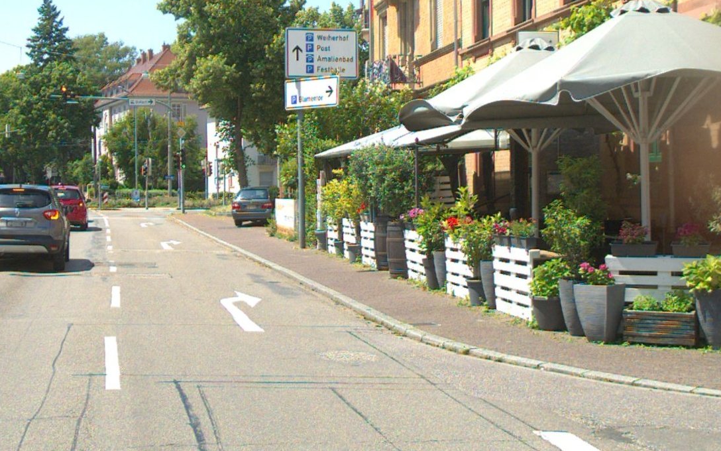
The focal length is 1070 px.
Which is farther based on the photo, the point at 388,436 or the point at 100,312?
the point at 100,312

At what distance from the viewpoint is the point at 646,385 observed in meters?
9.32

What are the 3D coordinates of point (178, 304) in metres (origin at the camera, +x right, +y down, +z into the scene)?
(-2.46, 1.03, 14.40)

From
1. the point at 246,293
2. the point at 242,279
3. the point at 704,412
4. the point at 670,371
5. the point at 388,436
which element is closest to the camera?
the point at 388,436

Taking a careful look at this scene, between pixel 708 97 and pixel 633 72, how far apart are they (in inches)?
85.7

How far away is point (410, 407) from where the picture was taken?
7853mm

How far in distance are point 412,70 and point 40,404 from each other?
2514cm

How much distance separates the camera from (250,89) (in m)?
51.7

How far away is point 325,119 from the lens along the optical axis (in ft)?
86.2

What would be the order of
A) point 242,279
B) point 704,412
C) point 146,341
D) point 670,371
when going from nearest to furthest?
point 704,412, point 670,371, point 146,341, point 242,279

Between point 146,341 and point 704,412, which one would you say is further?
point 146,341

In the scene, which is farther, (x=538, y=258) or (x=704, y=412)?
(x=538, y=258)

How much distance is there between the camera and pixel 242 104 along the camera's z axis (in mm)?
52966

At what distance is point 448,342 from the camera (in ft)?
37.9

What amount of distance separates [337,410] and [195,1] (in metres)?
45.2

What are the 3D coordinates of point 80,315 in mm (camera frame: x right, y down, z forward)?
(-3453, 1062, 13021)

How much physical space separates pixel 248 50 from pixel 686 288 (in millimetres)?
41698

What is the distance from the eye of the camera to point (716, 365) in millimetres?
10283

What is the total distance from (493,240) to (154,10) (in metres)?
41.3

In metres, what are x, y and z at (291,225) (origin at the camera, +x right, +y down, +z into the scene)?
(-2.02, -0.02, 31.43)

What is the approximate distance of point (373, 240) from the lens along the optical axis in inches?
822

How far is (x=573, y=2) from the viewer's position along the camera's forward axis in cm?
2066

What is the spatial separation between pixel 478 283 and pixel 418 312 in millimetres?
999
